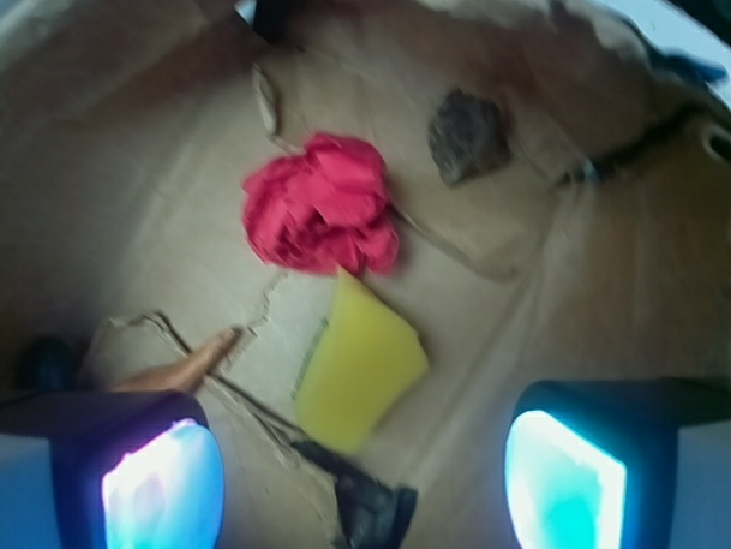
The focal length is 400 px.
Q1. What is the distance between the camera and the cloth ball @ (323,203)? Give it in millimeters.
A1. 126 millimeters

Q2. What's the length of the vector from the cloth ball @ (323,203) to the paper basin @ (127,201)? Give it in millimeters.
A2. 114 millimeters

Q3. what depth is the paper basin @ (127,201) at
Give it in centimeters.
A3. 18.0 centimeters

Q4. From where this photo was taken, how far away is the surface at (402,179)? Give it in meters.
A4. 0.176 meters

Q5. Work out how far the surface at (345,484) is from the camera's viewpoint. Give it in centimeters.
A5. 16.6 centimeters

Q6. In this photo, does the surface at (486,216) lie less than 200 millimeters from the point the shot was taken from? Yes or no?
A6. yes

